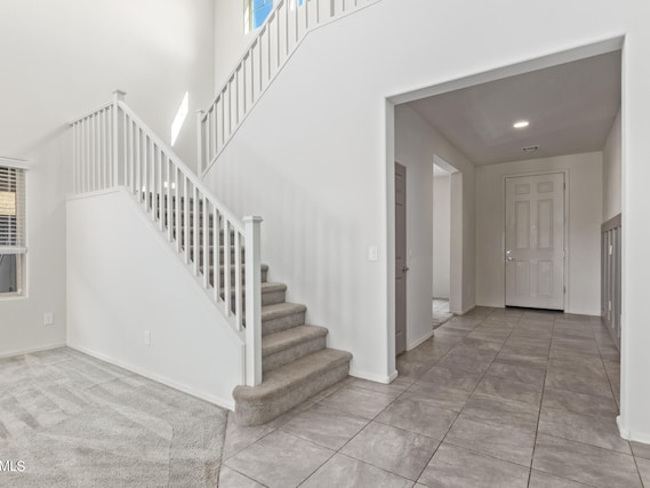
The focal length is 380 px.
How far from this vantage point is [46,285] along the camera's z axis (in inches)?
156

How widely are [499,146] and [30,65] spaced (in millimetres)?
5974

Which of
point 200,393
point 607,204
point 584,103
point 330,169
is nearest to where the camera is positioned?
point 200,393

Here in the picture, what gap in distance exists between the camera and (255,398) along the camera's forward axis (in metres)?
2.33

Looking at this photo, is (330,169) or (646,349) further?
(330,169)

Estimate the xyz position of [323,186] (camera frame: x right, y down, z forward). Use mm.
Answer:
(-13, -514, 3377)

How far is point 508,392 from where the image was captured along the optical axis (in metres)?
2.92

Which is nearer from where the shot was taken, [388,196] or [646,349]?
[646,349]

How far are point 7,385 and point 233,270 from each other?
198 centimetres

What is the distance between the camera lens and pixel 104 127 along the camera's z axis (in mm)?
3726

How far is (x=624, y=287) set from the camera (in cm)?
227

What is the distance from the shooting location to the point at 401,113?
397cm

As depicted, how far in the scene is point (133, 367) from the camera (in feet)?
10.9

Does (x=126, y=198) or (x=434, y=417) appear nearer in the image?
(x=434, y=417)

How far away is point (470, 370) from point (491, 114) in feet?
9.12

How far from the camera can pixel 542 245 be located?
647 cm

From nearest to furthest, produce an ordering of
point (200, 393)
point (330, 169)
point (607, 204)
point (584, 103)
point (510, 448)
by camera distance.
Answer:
point (510, 448)
point (200, 393)
point (330, 169)
point (584, 103)
point (607, 204)

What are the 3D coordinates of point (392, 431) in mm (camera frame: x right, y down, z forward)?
(405, 1133, 2289)

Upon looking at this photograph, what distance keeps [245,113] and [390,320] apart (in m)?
2.59

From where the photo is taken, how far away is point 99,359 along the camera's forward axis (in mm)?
3618

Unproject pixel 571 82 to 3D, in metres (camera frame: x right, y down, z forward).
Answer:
(2.24, -1.47, 3.51)

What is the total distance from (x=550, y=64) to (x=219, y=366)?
301cm

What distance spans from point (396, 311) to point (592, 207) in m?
4.30
